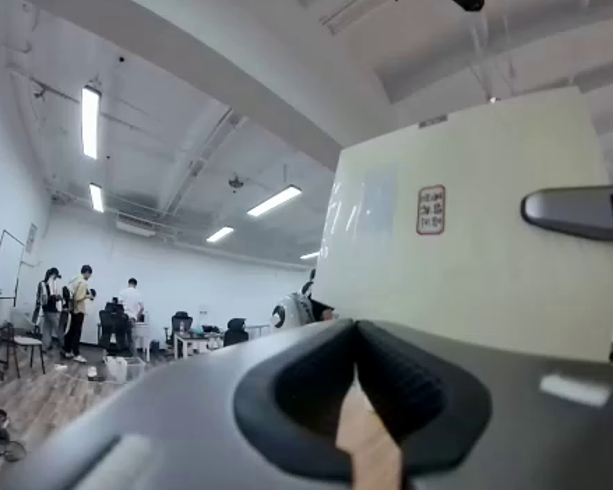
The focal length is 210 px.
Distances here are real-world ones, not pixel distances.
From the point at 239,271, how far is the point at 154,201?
3.052 meters

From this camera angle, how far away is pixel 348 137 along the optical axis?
49.19 inches

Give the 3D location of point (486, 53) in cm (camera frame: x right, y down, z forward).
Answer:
(190.2, -210.6, 120.6)

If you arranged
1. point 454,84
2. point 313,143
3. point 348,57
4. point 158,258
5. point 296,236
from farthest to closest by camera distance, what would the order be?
point 296,236, point 158,258, point 454,84, point 348,57, point 313,143

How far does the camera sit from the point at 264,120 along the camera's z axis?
1.004 meters

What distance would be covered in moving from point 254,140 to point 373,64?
6.687 feet

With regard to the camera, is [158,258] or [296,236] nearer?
[158,258]

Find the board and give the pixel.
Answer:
[471, 235]

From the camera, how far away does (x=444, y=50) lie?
1.403 metres

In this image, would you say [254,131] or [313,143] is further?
[254,131]

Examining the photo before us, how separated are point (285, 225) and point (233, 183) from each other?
11.975ft

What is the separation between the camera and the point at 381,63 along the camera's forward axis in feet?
5.675

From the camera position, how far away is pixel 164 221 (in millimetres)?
5092

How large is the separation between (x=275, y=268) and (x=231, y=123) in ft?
17.251

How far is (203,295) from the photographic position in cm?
578.1

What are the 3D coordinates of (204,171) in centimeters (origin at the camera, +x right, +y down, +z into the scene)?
(-197.2, -134.2, 378.4)

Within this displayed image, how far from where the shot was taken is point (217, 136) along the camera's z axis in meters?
2.830

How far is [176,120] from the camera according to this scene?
8.160 ft
